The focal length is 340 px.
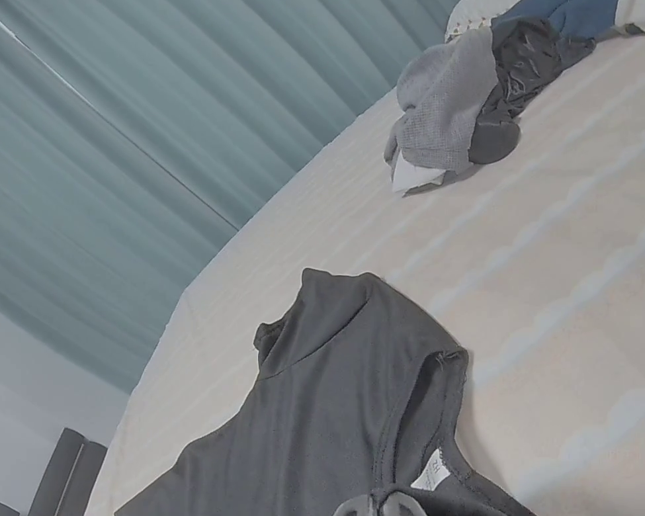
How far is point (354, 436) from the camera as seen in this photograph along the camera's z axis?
22.3 centimetres

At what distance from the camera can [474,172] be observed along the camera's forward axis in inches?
14.20

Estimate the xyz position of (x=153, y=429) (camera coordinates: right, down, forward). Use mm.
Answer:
(-366, 340, 631)

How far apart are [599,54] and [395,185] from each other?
1.105 feet

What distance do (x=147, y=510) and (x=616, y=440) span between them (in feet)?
1.875

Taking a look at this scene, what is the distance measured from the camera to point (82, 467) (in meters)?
1.652

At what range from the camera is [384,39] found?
140.5 cm

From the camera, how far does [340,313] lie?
345mm

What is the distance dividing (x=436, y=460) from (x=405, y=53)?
1670 mm

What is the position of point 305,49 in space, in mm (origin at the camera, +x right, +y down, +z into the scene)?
(-92, -906, 1421)

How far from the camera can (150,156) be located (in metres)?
1.616

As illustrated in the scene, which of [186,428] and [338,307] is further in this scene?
[186,428]

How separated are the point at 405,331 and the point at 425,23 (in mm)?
1650

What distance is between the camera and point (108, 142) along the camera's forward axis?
5.158 ft

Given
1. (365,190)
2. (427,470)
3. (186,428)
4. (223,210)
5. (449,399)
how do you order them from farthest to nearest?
(223,210), (365,190), (186,428), (449,399), (427,470)

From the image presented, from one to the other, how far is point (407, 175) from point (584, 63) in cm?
29.4

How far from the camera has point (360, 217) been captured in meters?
0.512

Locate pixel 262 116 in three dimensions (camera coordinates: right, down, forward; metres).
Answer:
(-0.275, -0.644, 1.542)

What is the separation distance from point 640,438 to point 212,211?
1807 millimetres

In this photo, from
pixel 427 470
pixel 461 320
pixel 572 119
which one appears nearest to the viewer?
pixel 427 470

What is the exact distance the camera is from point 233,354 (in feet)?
1.752

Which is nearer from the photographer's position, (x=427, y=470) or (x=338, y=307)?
(x=427, y=470)

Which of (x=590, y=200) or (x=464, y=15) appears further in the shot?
(x=464, y=15)
